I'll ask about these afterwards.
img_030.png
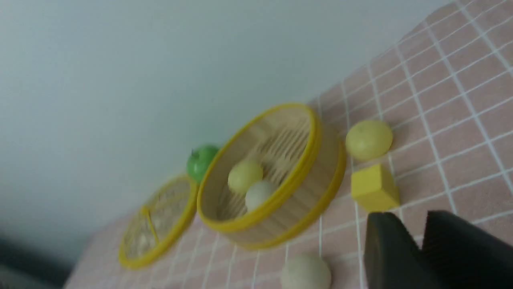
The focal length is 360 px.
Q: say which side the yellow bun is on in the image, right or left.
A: Right.
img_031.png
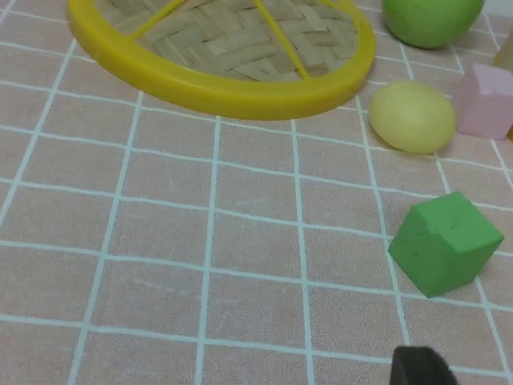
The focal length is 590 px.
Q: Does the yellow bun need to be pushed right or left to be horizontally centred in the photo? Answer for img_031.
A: Left.
